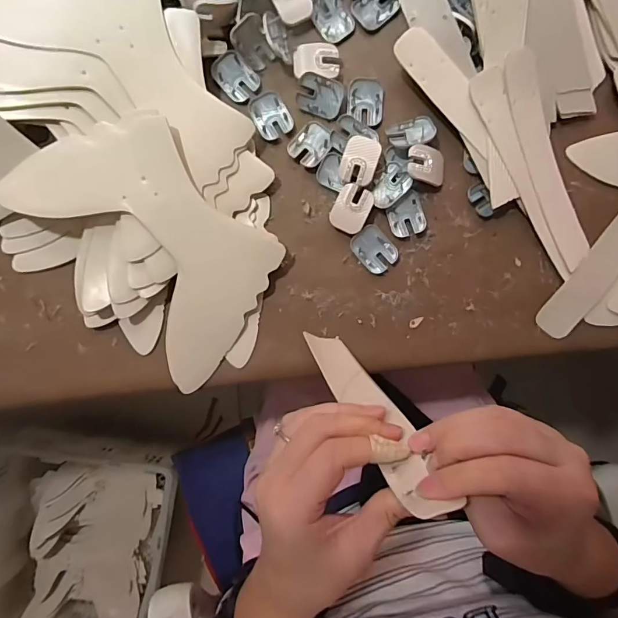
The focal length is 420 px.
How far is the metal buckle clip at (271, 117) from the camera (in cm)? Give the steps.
Edge pixels: (259, 94), (282, 137)
Real span ≈ 4.2 cm
Apparent span = √((282 - 259)² + (137 - 94)²) = 49 px
Depth = focal length × real span / apparent span = 420 × 4.2 / 49 = 36.0 cm
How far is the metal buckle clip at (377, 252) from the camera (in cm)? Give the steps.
Edge pixels: (355, 234), (387, 270)
Real span ≈ 4.2 cm
Apparent span = √((387 - 355)² + (270 - 234)²) = 48 px
Depth = focal length × real span / apparent span = 420 × 4.2 / 48 = 36.8 cm
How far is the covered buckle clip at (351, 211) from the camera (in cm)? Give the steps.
Edge pixels: (365, 189), (343, 232)
Real span ≈ 4.2 cm
Apparent span = √((365 - 343)² + (232 - 189)²) = 48 px
Depth = focal length × real span / apparent span = 420 × 4.2 / 48 = 36.8 cm
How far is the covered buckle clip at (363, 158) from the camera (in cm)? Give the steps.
Edge pixels: (360, 135), (345, 184)
Real span ≈ 4.3 cm
Apparent span = √((360 - 345)² + (184 - 135)²) = 51 px
Depth = focal length × real span / apparent span = 420 × 4.3 / 51 = 35.4 cm
